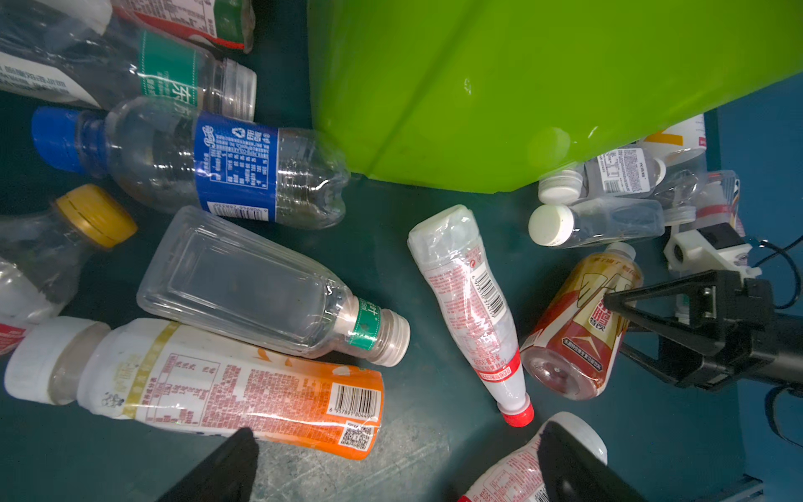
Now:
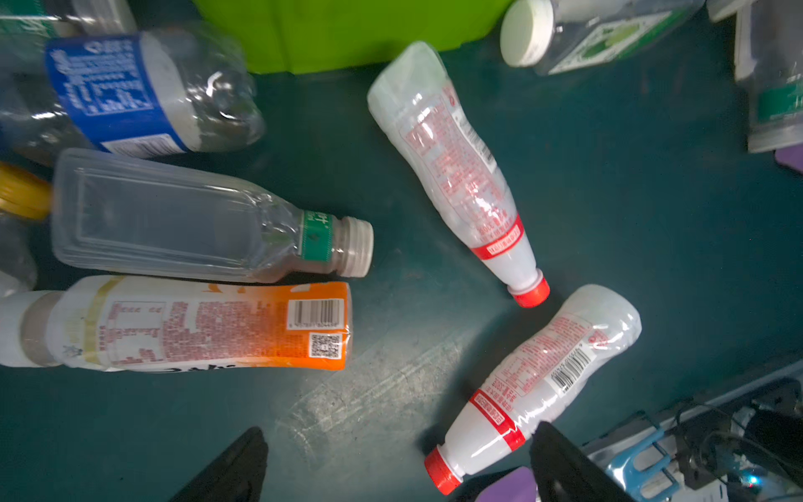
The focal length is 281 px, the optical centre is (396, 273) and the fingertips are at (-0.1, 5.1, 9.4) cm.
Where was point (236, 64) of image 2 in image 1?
[342, 173]
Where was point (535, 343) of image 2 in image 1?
[521, 459]
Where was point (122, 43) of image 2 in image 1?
[262, 135]
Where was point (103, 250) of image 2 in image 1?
[183, 302]
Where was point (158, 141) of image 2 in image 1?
[255, 211]
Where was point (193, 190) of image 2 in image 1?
[277, 265]
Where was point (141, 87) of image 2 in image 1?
[266, 172]
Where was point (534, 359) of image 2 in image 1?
[521, 476]
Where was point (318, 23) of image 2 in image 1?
[411, 158]
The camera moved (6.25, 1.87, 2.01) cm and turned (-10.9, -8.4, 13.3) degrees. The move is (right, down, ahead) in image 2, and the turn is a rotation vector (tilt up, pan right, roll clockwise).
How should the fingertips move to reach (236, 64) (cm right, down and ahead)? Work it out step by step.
Same point in image 1: (342, 173)
Lens distortion: small
Without the rotation = (342, 173) rotated by (10.9, 8.4, -13.3) degrees = (352, 123)
Shift in x = 352 - 236 = 116 px
Pixels from centre = 352 - 396 = -44 px
Depth = (focal length × move right - pixels from centre × move ahead) / shift = (281 × 6.25 - (-44) × 2.01) / 116 = (1756.25 - (-88.44)) / 116 = 1844.69 / 116 = 15.9 cm
Right of the camera ≈ -9.0 cm
Down from the camera ≈ -11.1 cm
Offset = (right, down, depth) - fingertips = (-9.0, -11.1, 15.9) - (-0.1, 5.1, 9.4) = (-8.9, -16.2, 6.5) cm
Is that point where the fingertips would close? no
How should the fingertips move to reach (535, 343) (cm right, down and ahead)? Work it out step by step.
Same point in image 1: (521, 459)
Lens distortion: small
Without the rotation = (521, 459) rotated by (10.9, 8.4, -13.3) degrees = (594, 366)
Shift in x = 594 - 535 = 59 px
Pixels from centre = 594 - 396 = 198 px
Depth = (focal length × move right - pixels from centre × move ahead) / shift = (281 × 6.25 - 198 × 2.01) / 59 = (1756.25 - 397.98) / 59 = 1358.27 / 59 = 23.0 cm
Right of the camera ≈ 11.5 cm
Down from the camera ≈ 5.4 cm
Offset = (right, down, depth) - fingertips = (11.5, 5.4, 23.0) - (-0.1, 5.1, 9.4) = (11.6, 0.3, 13.6) cm
Is that point where the fingertips would close? no
